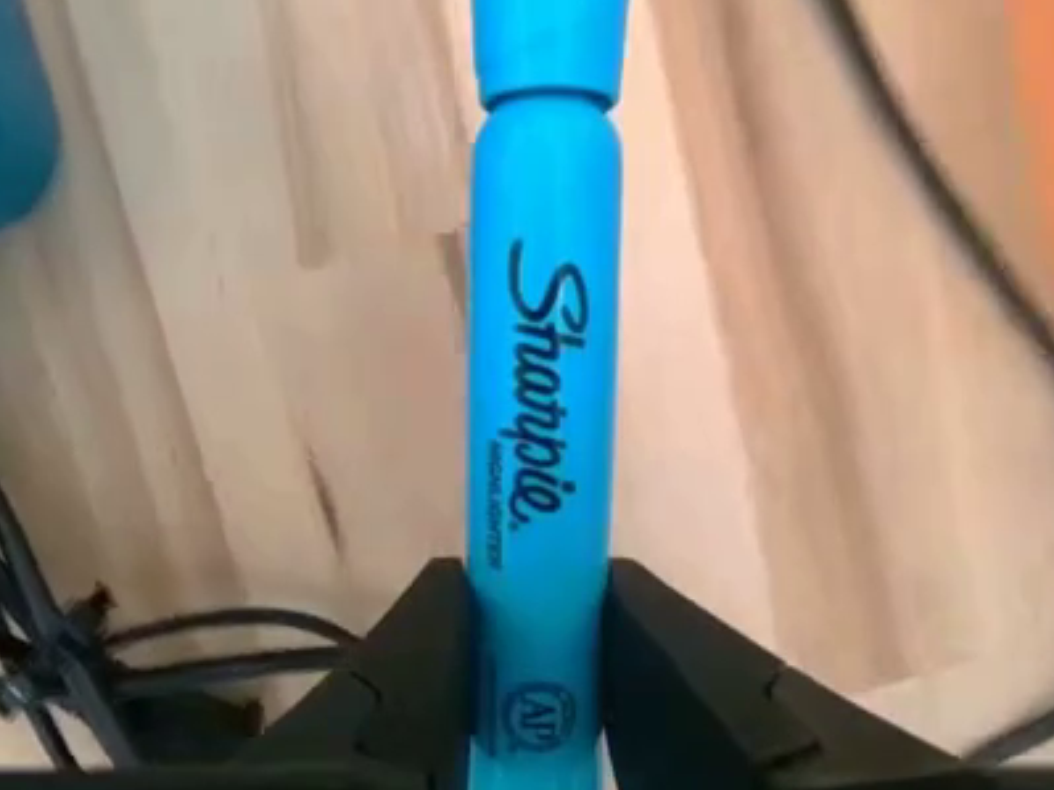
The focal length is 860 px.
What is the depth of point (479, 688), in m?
0.093
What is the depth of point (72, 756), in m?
0.167
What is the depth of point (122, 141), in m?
0.168
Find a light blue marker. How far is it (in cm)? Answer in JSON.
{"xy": [532, 371], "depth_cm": 8.7}
